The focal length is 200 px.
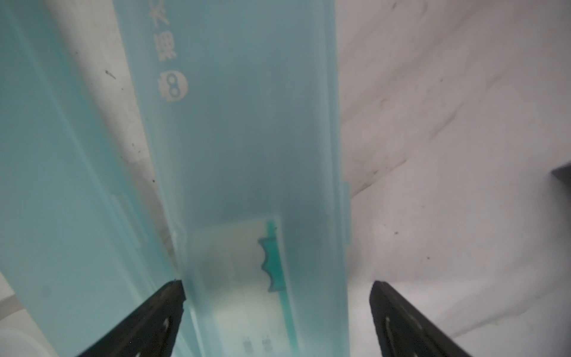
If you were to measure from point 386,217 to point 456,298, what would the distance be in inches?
2.19

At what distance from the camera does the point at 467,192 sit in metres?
0.09

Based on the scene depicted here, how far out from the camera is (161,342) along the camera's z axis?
0.265ft

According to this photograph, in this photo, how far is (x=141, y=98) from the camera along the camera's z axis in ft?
0.28

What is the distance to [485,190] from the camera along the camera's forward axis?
87 millimetres

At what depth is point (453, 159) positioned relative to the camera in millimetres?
85

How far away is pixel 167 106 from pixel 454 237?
141mm

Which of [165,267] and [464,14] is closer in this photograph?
[464,14]

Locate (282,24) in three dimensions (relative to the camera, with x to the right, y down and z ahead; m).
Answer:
(0.001, -0.056, 0.077)

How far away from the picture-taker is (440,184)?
3.46 inches

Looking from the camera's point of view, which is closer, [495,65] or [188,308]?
[495,65]

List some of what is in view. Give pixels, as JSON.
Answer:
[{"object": "light blue pencil case", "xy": [246, 139]}]

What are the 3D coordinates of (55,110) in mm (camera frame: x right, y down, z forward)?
(-102, -29, 91)

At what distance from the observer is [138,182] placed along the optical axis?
0.10 metres

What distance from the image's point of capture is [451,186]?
0.09 meters

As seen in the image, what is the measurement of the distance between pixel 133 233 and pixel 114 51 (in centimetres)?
7.9

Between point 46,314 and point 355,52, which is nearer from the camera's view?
point 355,52

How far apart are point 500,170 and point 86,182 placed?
0.19 meters
